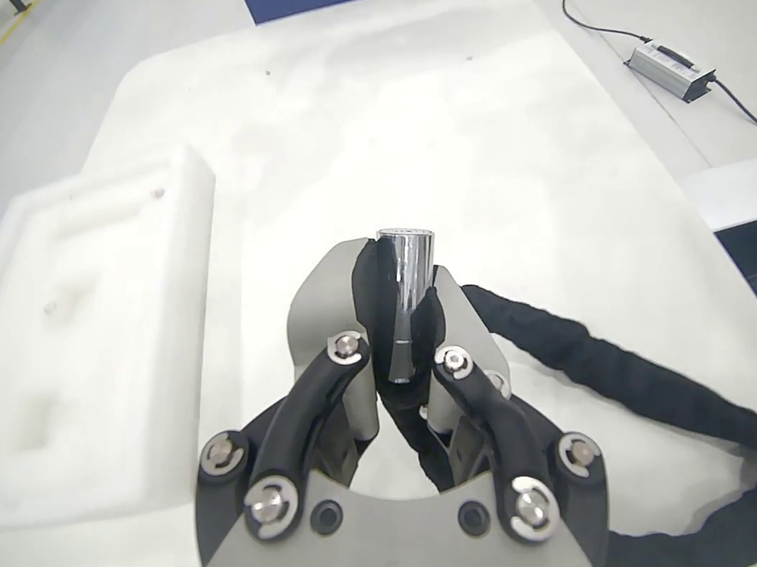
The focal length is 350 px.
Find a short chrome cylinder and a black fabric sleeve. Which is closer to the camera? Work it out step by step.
Short chrome cylinder: at (413, 279), depth ~ 11.5 cm
Black fabric sleeve: at (684, 407), depth ~ 19.5 cm
Comparison: 11.5 < 19.5
Answer: short chrome cylinder
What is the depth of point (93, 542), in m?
0.204
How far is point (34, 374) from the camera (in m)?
0.237
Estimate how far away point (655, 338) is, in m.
0.224
